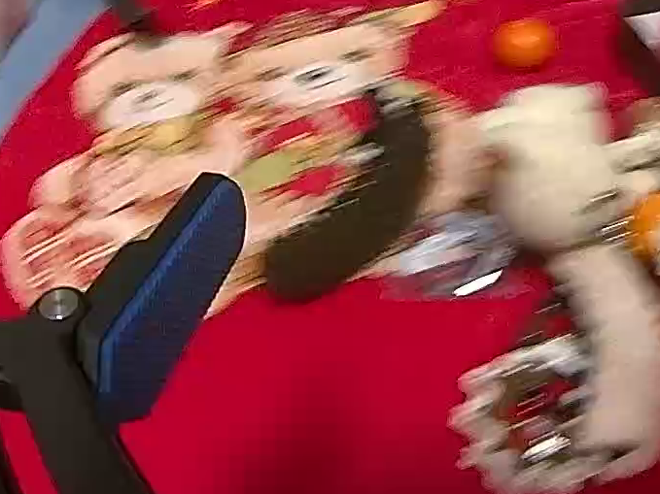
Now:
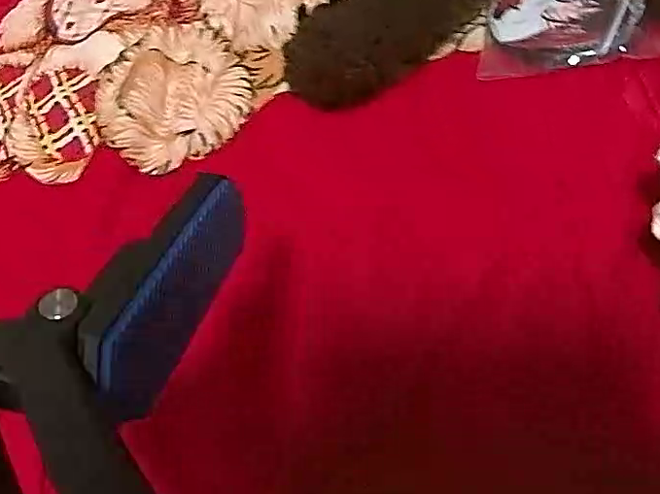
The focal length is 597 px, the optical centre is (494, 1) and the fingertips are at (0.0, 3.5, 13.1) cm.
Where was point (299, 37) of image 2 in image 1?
[264, 254]
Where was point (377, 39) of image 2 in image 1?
[318, 261]
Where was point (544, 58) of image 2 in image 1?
[429, 289]
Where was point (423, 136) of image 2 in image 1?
[342, 330]
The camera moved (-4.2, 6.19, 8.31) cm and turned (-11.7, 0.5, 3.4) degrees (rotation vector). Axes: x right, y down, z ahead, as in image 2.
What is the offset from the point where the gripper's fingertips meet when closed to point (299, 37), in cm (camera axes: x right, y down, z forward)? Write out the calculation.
In image 1: (264, 254)
Lens distortion: too large to triangulate
Estimated depth ≈ 17.1 cm
Right of the camera ≈ -5.8 cm
Down from the camera ≈ 1.1 cm
Offset = (right, down, depth) − fingertips = (-5.8, 1.1, 17.1) − (0.0, 3.5, 13.1) = (-5.8, -2.4, 4.0) cm
Between the fingers? no
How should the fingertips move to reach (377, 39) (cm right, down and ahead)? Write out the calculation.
In image 1: (318, 261)
Lens distortion: too large to triangulate
Estimated depth ≈ 18.1 cm
Right of the camera = (x − centre x) × depth ÷ focal length = (377 − 494) × 18.1 ÷ 597 = -3.5 cm
Down from the camera = (y − centre y) × depth ÷ focal length = (39 − 1) × 18.1 ÷ 597 = 1.2 cm
Offset = (right, down, depth) − fingertips = (-3.5, 1.2, 18.1) − (0.0, 3.5, 13.1) = (-3.5, -2.3, 5.0) cm
Between the fingers? no
